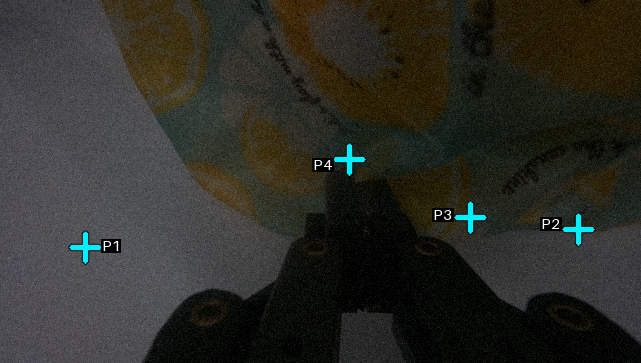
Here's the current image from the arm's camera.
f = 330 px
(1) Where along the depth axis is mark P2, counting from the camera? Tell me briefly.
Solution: Mark P2 appears at a camera distance of 126 mm.
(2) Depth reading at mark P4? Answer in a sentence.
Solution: Relative to the camera, mark P4 sits at a depth of 94 mm.
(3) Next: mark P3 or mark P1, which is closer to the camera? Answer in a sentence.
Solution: Looking at mark P3 and mark P1, what sits nearer the lens is mark P3.
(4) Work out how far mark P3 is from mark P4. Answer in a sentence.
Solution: In the real scene, mark P3 and mark P4 are separated by 38 mm, point to point.
